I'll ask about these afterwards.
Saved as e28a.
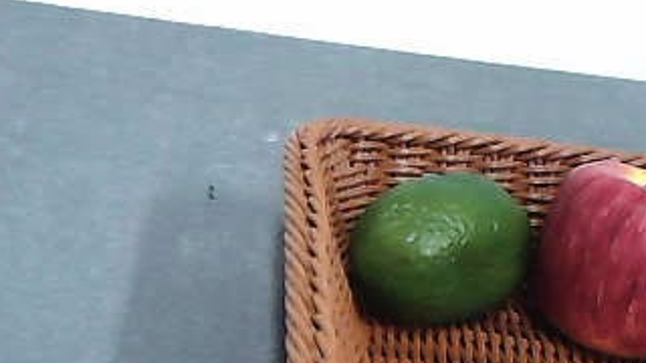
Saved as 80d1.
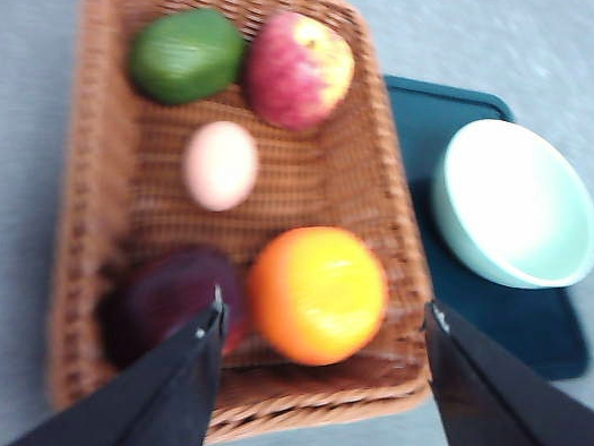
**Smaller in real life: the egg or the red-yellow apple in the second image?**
The egg

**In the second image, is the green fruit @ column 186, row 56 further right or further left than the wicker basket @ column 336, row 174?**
Left

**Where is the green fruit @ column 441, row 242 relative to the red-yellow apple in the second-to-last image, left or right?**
Left

